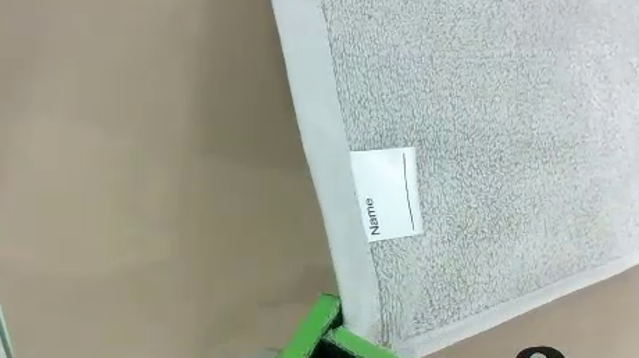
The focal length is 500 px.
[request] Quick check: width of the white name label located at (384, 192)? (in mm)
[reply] 27 millimetres
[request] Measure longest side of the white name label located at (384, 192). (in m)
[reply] 0.039 metres
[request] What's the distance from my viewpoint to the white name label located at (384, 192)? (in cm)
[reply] 21.4 centimetres
